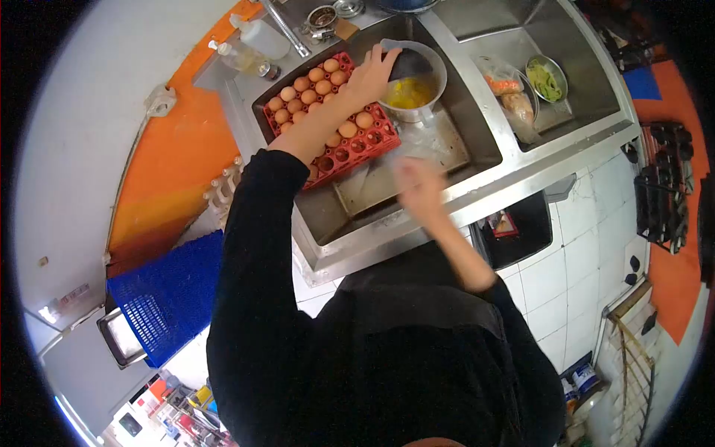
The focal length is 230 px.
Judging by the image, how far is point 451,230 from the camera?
1.303 ft

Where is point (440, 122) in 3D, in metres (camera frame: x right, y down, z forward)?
(0.256, -0.370, 0.695)

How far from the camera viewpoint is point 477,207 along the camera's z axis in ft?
1.459

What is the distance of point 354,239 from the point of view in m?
0.555

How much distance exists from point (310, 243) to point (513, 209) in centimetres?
95.1

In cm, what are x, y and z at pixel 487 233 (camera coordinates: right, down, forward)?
(58.7, 1.5, 99.6)

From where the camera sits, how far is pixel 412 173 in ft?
2.563

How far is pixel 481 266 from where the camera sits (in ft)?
1.176

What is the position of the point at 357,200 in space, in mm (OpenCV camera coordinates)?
(-30, -106, 815)

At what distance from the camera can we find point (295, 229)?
56.9 cm

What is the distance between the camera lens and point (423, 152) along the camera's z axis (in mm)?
750

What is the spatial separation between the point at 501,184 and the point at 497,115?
0.527ft

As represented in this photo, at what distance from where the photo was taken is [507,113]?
1.707 ft

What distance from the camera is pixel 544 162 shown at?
41.8cm
